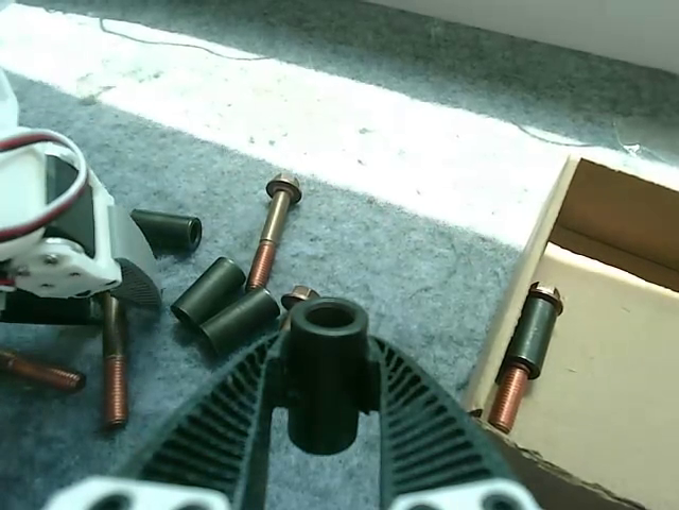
width of the black sleeve:
20 millimetres
the black sleeve estimated length:
39 millimetres
